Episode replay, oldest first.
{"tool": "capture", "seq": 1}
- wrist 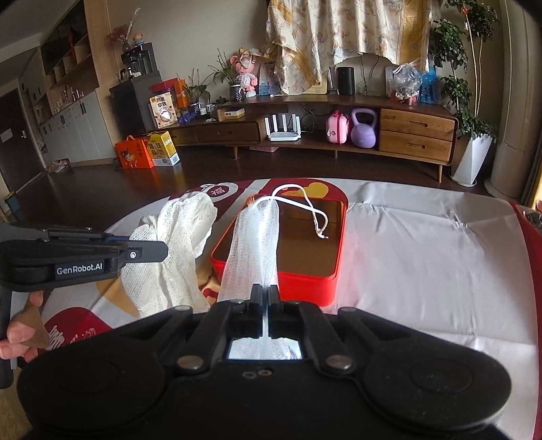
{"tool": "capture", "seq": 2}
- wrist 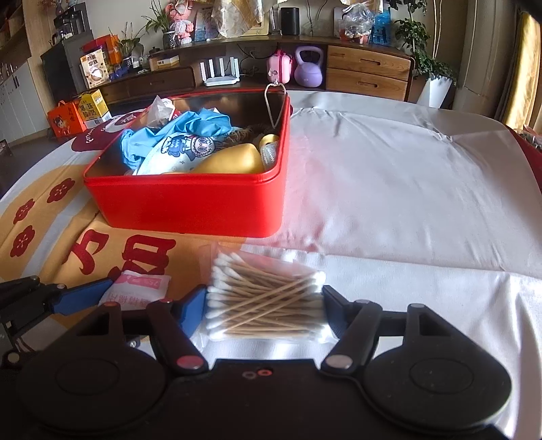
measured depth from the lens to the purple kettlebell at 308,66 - 123 cm
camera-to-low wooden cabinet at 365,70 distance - 113 cm
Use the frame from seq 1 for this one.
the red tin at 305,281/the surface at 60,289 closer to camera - the red tin at 305,281
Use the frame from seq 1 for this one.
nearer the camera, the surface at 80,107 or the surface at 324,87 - the surface at 324,87
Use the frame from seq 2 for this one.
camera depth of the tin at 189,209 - 18 cm
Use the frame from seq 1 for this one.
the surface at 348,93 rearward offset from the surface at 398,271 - 114 cm
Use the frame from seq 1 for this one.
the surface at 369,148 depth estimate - 148 cm
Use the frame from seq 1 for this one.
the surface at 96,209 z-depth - 177 cm
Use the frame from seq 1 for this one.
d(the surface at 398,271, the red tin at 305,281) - 17 cm
